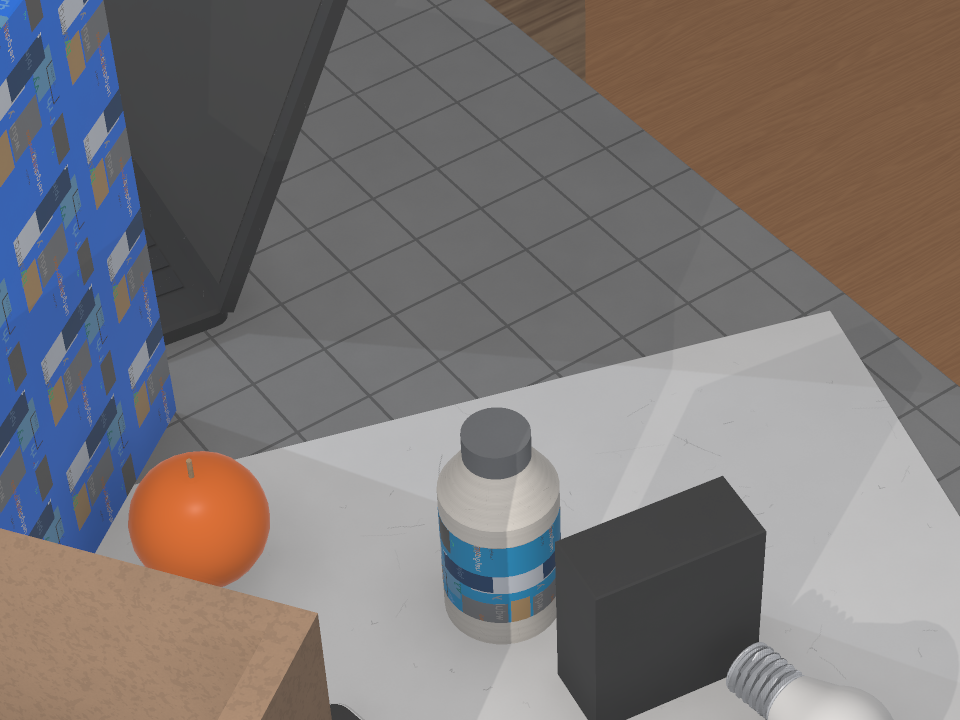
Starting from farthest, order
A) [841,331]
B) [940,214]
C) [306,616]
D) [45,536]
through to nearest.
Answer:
[940,214] > [841,331] > [45,536] > [306,616]

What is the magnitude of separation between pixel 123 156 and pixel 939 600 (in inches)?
16.34

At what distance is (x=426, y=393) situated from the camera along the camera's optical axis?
1.179 meters

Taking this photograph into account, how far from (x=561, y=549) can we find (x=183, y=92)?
385 mm

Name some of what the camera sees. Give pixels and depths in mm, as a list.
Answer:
- bottle (499,530): 1010 mm

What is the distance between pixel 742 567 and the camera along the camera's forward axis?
3.268 feet

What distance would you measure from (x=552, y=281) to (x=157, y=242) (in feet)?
0.683

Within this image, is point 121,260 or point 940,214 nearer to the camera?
point 121,260

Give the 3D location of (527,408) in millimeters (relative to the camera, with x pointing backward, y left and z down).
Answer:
(-1168, -23, 24)

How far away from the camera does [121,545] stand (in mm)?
1113

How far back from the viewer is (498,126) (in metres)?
1.328

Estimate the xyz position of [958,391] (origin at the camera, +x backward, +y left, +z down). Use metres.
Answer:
(-1.166, -0.234, 0.015)

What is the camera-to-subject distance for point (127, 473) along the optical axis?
112.9 centimetres

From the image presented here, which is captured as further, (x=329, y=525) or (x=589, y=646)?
(x=329, y=525)

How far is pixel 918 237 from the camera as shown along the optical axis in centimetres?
229.1

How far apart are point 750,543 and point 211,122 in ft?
1.285

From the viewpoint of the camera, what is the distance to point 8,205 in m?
0.955

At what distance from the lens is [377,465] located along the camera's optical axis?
3.754ft
